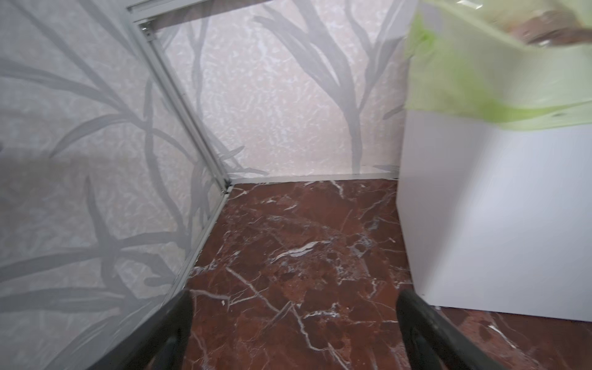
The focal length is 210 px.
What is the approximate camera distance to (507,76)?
11.3 cm

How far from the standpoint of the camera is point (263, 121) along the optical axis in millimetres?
499

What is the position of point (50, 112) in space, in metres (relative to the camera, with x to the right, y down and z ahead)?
(-0.344, -0.095, 0.292)

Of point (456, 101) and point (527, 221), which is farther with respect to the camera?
point (527, 221)

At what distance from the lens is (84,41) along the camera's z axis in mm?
328

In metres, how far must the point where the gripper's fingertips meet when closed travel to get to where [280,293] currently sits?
0.296

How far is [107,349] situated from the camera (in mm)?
349

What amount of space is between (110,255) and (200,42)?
400mm

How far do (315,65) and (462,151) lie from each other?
1.049ft

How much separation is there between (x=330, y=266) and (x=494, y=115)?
12.24 inches

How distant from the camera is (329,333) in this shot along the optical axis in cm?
30.6

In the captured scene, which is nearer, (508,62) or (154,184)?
(508,62)

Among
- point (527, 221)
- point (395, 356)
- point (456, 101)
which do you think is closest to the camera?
point (456, 101)

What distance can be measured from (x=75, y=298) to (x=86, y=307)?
0.024 metres

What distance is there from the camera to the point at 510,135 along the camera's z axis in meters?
0.129

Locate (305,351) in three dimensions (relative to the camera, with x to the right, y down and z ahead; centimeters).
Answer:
(1.5, 22.4, 29.8)

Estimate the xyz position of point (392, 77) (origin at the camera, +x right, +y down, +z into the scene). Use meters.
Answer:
(0.183, -0.189, 0.392)

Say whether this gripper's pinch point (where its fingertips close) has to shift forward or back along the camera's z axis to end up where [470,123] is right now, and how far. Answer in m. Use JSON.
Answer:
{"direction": "forward", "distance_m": 0.051}

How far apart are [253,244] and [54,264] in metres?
0.293

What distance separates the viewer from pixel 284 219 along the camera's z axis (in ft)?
1.543

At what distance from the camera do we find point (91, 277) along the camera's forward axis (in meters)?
0.332

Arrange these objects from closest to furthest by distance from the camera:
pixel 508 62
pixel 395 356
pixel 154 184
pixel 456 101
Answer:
pixel 508 62, pixel 456 101, pixel 395 356, pixel 154 184

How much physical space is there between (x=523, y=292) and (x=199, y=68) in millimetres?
614

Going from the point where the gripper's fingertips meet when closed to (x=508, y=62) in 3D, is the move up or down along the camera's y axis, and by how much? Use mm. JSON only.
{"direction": "up", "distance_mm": 111}

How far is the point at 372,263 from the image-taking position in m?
0.362

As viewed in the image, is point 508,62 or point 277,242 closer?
point 508,62

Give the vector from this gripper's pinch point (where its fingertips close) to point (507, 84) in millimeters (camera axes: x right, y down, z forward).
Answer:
(118, -102, 20)
